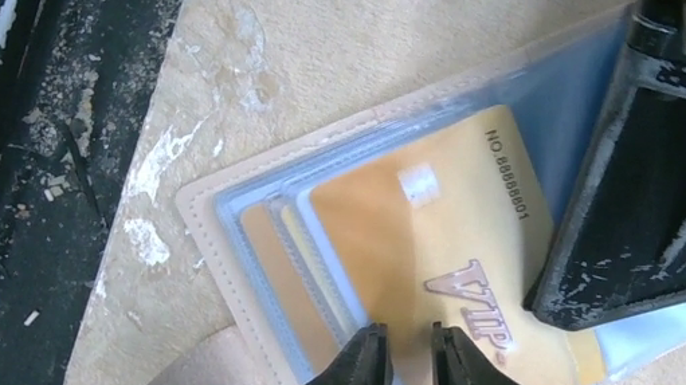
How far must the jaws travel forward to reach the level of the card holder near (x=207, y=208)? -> Roughly 0.036 meters ahead of the tips.
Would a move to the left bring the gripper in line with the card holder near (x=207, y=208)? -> yes
